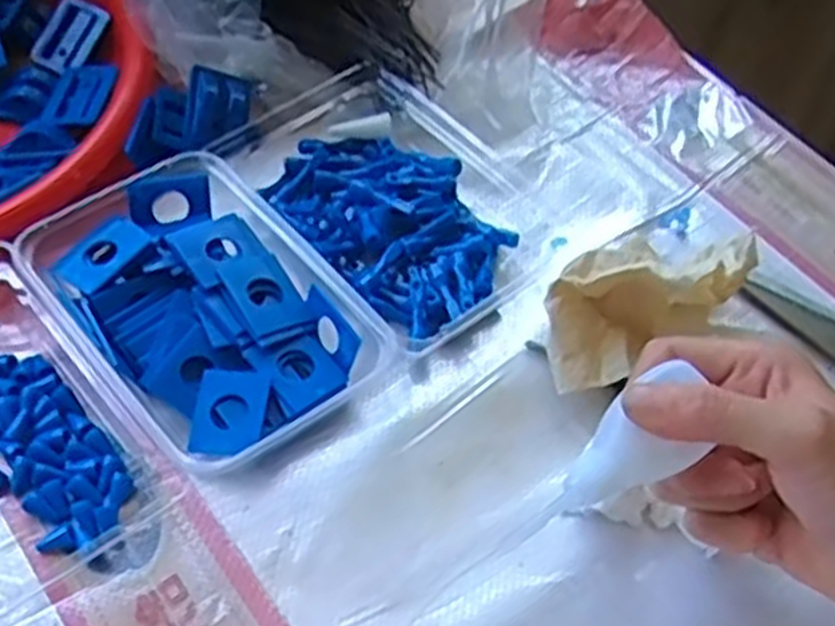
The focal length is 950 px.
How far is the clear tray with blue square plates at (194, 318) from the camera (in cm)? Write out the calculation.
Edge pixels: (89, 198), (307, 431)
Actual span ≈ 14.9 cm
Span in the image = √((307 − 89)² + (431 − 198)²) = 319 px
Depth = focal length × actual span / span in the image = 950 × 14.9 / 319 = 44.4 cm
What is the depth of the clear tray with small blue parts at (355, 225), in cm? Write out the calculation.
Edge pixels: (289, 101), (493, 308)
Actual span ≈ 15.4 cm
Span in the image = √((493 − 289)² + (308 − 101)²) = 291 px
Depth = focal length × actual span / span in the image = 950 × 15.4 / 291 = 50.3 cm
